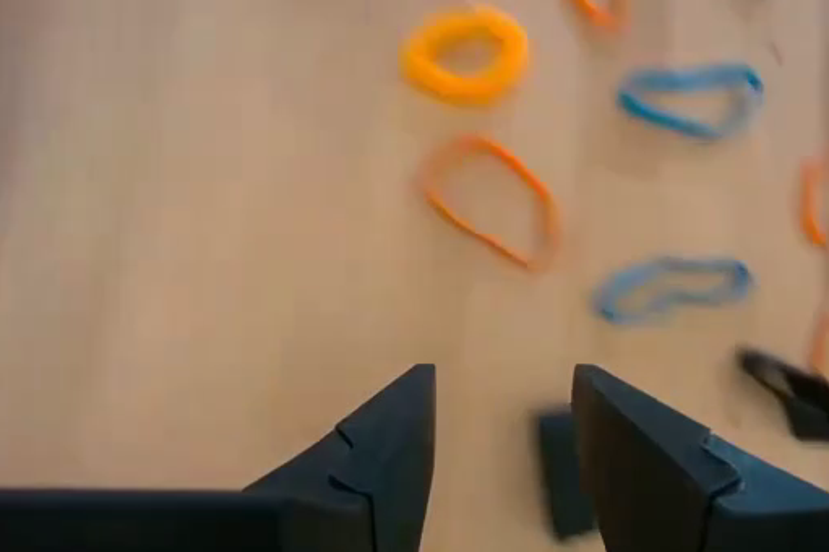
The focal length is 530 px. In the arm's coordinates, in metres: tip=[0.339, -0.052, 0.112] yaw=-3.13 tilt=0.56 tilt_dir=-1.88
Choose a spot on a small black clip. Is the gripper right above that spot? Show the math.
Small black clip: pixel (562, 471)
Going straight down, the gripper lands at: (424, 391)
Offset right in the image ≈ 0.057 m
Offset up in the image ≈ -0.034 m
Image right, in the arm's axes = (cos(yaw), sin(yaw)) = (cos(-3.13), sin(-3.13)) = (-1.000, -0.012)
Image up, in the arm's axes = (-sin(yaw), cos(yaw)) = (0.012, -1.000)
Move = offset right · image right + offset up · image up = 0.057 · (-1.000, -0.012) + (-0.034) · (0.012, -1.000) = (-0.057, 0.033) m
Goal = tip + move = (0.339, -0.052) + (-0.057, 0.033) = (0.282, -0.019) m
Distance to move = √((-0.057)² + 0.033²) = 0.066 m
Lined up (within 0.02 m)? 0.066 ≥ 0.02, so no
